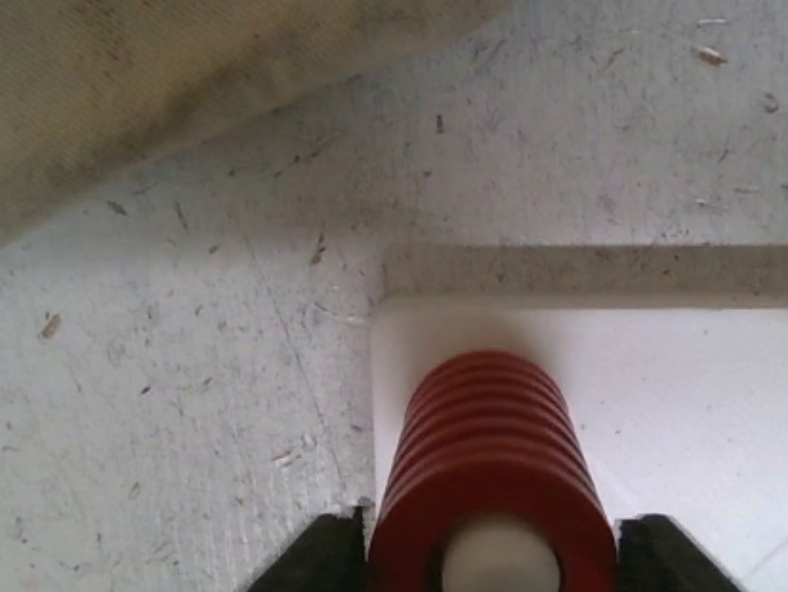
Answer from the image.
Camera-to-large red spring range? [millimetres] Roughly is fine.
90
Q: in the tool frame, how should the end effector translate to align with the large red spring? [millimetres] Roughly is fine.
left by 2 / up by 16
